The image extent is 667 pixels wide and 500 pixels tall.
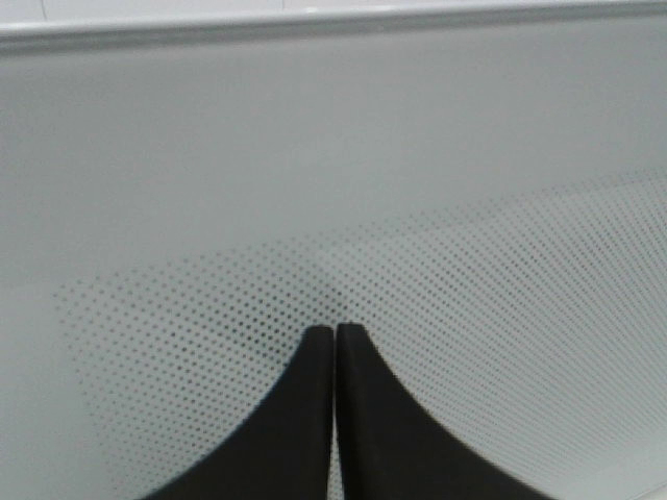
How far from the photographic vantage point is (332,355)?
0.336 ft

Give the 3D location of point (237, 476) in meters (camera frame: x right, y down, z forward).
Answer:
(-0.012, 0.031, 0.064)

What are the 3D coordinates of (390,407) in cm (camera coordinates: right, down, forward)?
(0.9, 2.9, 8.2)

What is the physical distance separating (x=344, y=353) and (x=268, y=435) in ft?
0.10

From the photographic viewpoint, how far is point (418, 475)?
0.208ft

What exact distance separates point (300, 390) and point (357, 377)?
11mm

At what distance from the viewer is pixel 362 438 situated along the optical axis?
0.243 feet

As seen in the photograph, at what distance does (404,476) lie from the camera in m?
0.06

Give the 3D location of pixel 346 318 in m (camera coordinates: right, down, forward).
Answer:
(0.005, 0.028, 0.158)

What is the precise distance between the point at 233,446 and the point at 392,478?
0.074ft

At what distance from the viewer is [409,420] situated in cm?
7.8

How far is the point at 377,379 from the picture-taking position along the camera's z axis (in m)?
0.09

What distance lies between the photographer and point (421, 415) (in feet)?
0.26

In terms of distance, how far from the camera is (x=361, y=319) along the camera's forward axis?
160mm

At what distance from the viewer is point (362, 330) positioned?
0.11 meters
